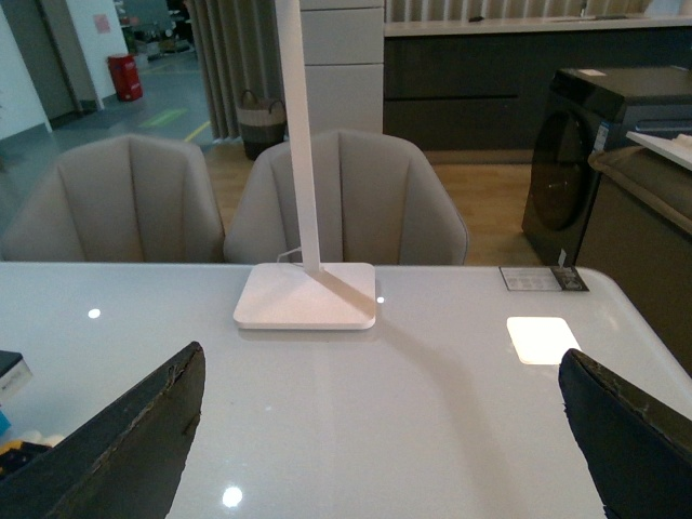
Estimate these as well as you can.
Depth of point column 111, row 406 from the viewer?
76 mm
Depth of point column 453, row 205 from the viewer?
894 mm
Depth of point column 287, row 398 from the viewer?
556 mm
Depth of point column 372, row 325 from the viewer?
669 mm
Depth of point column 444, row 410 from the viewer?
534 mm
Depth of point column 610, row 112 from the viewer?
1600 mm
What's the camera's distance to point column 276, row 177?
915 mm
